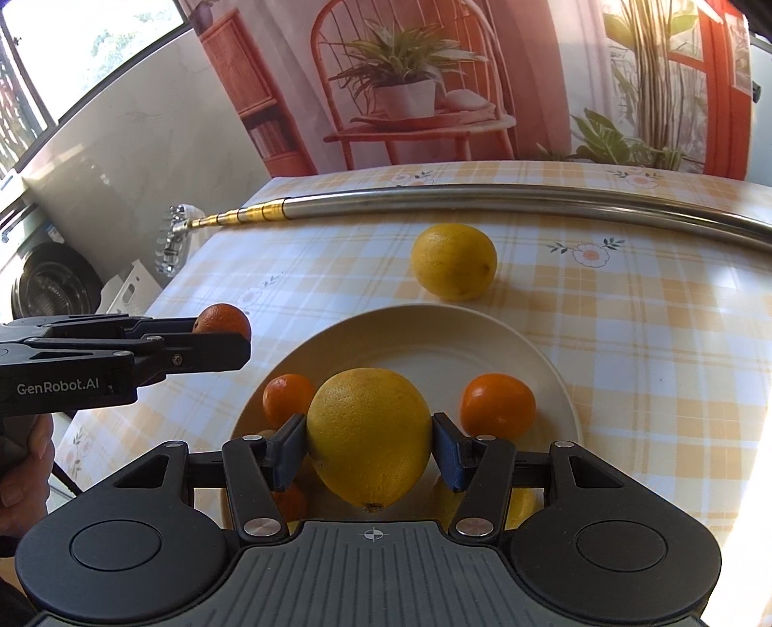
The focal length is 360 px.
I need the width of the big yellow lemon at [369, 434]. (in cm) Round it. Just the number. 4
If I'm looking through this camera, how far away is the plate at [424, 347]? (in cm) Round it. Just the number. 23
